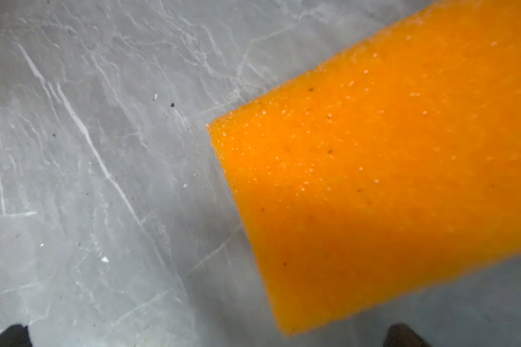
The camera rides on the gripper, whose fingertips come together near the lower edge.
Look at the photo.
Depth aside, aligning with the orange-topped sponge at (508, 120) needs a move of 8.1 cm to the right and 5.1 cm up.
